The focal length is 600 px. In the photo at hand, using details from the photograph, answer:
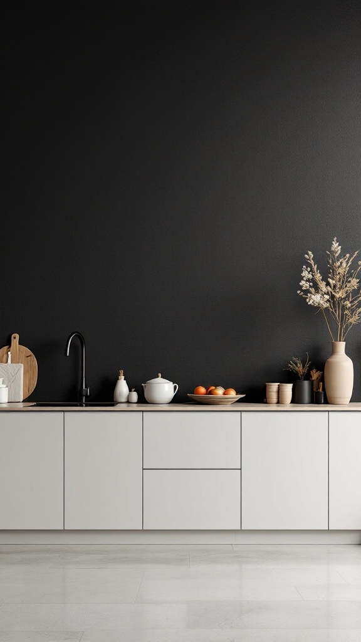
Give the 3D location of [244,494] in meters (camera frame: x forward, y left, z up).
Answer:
(3.46, -0.37, -1.00)

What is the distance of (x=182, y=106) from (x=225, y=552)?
9.26ft

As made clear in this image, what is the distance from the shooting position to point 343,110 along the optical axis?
4.04 m

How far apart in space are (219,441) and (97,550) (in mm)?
924

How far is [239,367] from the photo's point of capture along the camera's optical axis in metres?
3.96

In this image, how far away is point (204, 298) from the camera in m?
3.98

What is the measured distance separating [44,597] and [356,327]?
250 centimetres

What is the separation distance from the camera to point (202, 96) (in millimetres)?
4027

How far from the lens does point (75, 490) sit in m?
3.46

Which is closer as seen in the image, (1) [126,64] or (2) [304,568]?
(2) [304,568]

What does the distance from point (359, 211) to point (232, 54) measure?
1.35 m

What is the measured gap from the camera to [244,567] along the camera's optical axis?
314 centimetres

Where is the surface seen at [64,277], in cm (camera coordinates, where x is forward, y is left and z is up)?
(399, 77, 29)

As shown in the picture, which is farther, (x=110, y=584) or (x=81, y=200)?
(x=81, y=200)

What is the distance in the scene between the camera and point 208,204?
13.2ft

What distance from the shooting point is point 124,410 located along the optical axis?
11.4 ft

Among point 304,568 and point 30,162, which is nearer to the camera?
point 304,568

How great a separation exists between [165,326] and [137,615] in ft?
6.11

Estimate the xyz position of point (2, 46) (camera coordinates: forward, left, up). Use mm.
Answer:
(4027, 1195, 1837)

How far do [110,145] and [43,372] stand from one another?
1576 mm

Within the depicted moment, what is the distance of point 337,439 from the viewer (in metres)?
3.48
